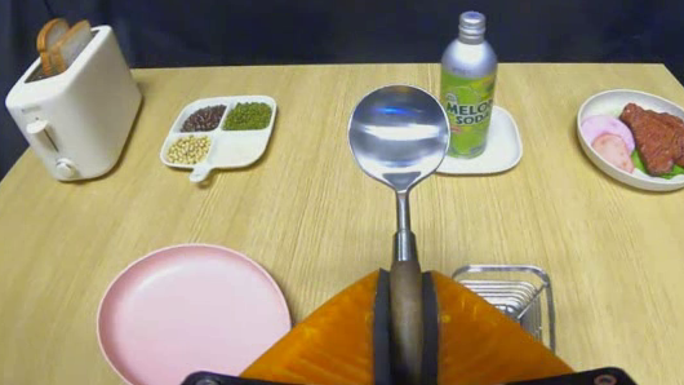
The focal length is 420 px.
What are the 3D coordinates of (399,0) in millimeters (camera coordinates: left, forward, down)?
(-94, 661, -380)

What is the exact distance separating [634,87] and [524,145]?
0.265 metres

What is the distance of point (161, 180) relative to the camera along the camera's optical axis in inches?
21.69

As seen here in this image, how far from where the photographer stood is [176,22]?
831 mm

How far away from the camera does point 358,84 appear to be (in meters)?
0.674

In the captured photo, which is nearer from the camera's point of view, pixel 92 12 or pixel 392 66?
pixel 392 66

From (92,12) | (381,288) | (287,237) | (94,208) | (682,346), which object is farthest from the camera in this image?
(92,12)

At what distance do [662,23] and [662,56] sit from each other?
0.086 meters

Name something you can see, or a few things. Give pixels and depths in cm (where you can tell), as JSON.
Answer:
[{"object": "wire cutlery holder", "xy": [510, 292]}, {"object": "wooden table", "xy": [680, 266], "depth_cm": 33.7}, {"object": "pink plate", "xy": [190, 318], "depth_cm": 39.2}]

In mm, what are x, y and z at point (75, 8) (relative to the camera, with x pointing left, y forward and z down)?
(720, 839, -478)

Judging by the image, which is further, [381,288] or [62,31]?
[62,31]

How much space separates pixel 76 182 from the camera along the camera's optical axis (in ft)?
1.814

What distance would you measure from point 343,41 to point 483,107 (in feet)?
1.398

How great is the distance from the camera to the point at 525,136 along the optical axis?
0.520 m

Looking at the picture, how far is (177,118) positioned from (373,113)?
52.6cm

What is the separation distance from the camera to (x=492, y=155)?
50.4 centimetres

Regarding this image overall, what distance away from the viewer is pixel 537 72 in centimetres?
61.8

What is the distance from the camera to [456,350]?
3.79 inches
